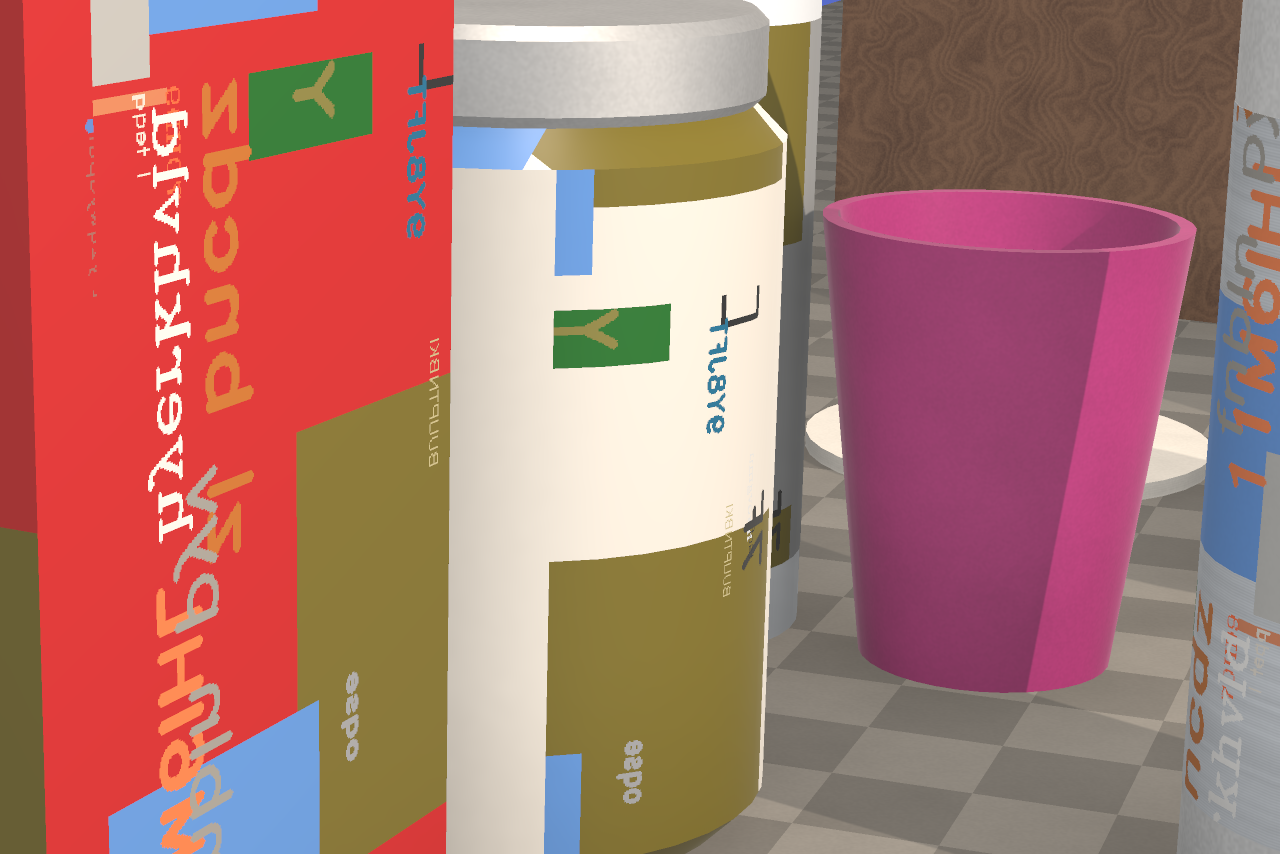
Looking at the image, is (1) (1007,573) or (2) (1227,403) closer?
(2) (1227,403)

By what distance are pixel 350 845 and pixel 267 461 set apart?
0.060 metres

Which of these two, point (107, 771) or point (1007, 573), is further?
point (1007, 573)

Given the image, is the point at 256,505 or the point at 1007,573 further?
the point at 1007,573

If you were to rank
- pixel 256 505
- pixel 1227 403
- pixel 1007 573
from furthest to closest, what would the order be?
1. pixel 1007 573
2. pixel 1227 403
3. pixel 256 505

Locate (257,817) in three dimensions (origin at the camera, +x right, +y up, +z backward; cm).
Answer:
(-4.7, -4.8, -34.3)

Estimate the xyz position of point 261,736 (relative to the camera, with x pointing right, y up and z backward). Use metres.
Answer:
(-0.047, -0.038, -0.341)

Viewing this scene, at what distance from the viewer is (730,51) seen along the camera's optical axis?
0.415 m

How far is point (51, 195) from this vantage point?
0.289 metres

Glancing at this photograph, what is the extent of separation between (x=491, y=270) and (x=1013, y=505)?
14.8 centimetres

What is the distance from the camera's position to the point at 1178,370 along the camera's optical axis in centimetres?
80.3

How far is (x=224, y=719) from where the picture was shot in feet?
1.092

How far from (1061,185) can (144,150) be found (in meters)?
0.613

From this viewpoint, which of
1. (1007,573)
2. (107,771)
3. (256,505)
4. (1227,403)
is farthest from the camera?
(1007,573)

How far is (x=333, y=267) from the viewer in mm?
342

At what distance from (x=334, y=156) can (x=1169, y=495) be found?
0.372 m

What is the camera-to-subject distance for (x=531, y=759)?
420 mm

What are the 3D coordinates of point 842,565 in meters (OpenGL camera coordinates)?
(0.044, -0.030, -0.605)

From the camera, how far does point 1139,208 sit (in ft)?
1.789

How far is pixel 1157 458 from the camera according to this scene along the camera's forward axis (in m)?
0.687

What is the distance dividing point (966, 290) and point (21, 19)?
0.820 feet

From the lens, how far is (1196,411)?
0.754m

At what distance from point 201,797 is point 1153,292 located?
0.240 meters
